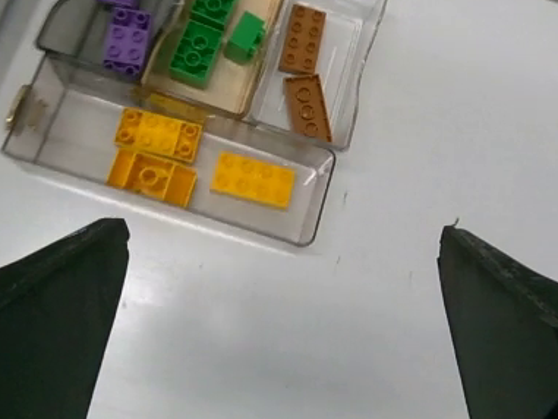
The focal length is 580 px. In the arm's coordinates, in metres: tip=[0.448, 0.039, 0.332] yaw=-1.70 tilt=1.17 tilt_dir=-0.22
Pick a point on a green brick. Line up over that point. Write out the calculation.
Green brick: at (196, 49)
Spot straight below the gripper: (214, 302)
Gap right in the image ≈ -0.026 m
Gap up in the image ≈ 0.204 m
Image right, in the arm's axes = (cos(yaw), sin(yaw)) = (cos(-1.70), sin(-1.70)) = (-0.129, -0.992)
Image up, in the arm's axes = (-sin(yaw), cos(yaw)) = (0.992, -0.129)
Move = gap right × image right + gap up × image up = -0.026 × (-0.129, -0.992) + 0.204 × (0.992, -0.129) = (0.206, -0.001) m
Goal = tip + move = (0.448, 0.039) + (0.206, -0.001) = (0.654, 0.038) m
Distance to move = √(0.206² + (-0.001)²) = 0.206 m
Lined up before the move (within 0.02 m)? 0.206 ≥ 0.02, so no
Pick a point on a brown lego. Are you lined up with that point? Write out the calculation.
Brown lego: at (305, 27)
Spot straight below the gripper: (214, 302)
Gap right in the image ≈ 0.068 m
Gap up in the image ≈ 0.240 m
Image right, in the arm's axes = (cos(yaw), sin(yaw)) = (cos(-1.70), sin(-1.70)) = (-0.129, -0.992)
Image up, in the arm's axes = (-sin(yaw), cos(yaw)) = (0.992, -0.129)
Move = gap right × image right + gap up × image up = 0.068 × (-0.129, -0.992) + 0.240 × (0.992, -0.129) = (0.229, -0.098) m
Goal = tip + move = (0.448, 0.039) + (0.229, -0.098) = (0.677, -0.059) m
Distance to move = √(0.229² + (-0.098)²) = 0.249 m
Lined up (within 0.02 m)? 0.249 ≥ 0.02, so no
